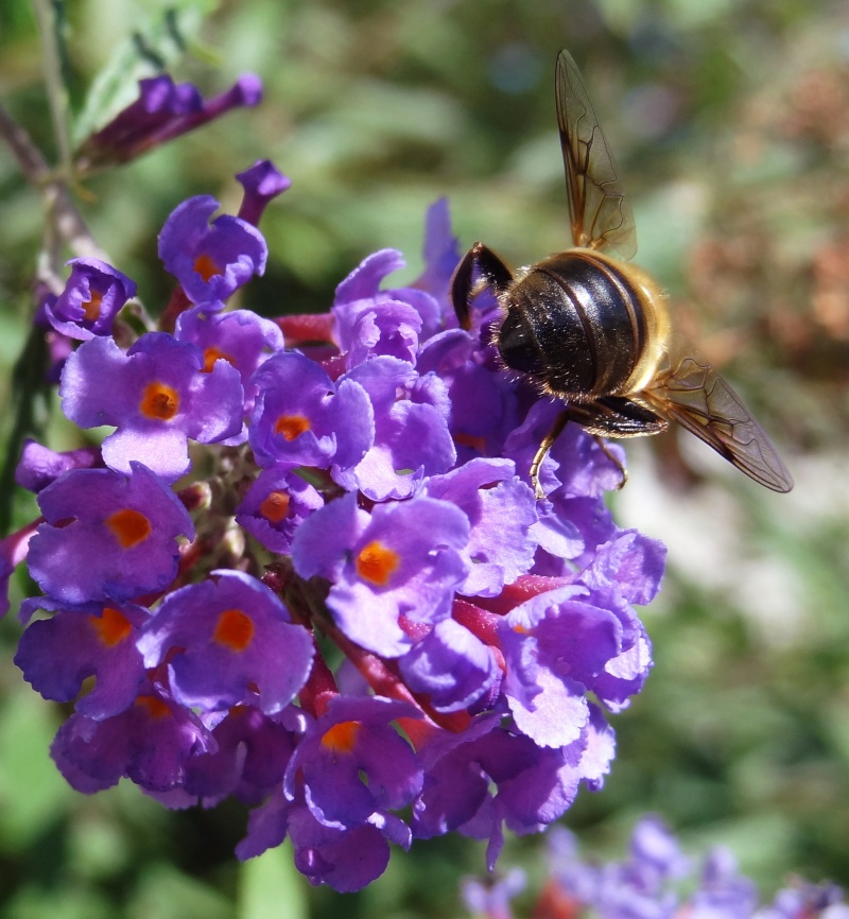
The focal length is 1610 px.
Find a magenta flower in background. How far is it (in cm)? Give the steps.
Position in the image: (161, 118)
Endpoints: (76, 154), (259, 80)
Apparent span = √((259 − 76)² + (154 − 80)²) = 197 px
Real span ≈ 1.2 cm
Depth = focal length × real span ÷ apparent span = 1610 × 1.2 ÷ 197 = 9.8 cm
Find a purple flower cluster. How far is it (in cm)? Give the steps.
Position in the image: (324, 561)
Endpoints: (69, 280), (562, 811)
Apparent span = √((562 − 69)² + (811 − 280)²) = 725 px
Real span ≈ 3.4 cm
Depth = focal length × real span ÷ apparent span = 1610 × 3.4 ÷ 725 = 7.6 cm
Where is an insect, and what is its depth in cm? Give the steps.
Position in the image: (607, 318)
Endpoints: (556, 64), (776, 490)
Apparent span = √((776 − 556)² + (490 − 64)²) = 479 px
Real span ≈ 2.6 cm
Depth = focal length × real span ÷ apparent span = 1610 × 2.6 ÷ 479 = 8.7 cm
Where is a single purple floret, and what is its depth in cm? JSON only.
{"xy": [151, 400], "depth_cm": 7.7}
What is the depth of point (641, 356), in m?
0.09
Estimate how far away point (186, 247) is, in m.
0.08
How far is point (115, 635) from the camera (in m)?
0.08
